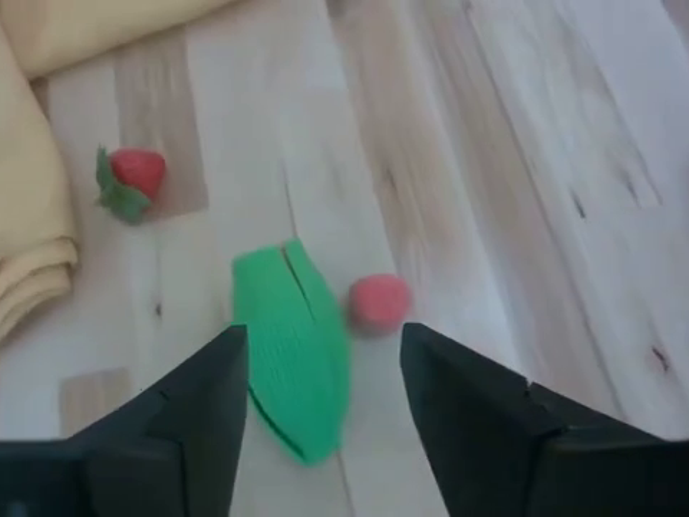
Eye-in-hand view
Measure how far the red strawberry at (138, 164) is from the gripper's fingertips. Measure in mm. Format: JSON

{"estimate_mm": 166}

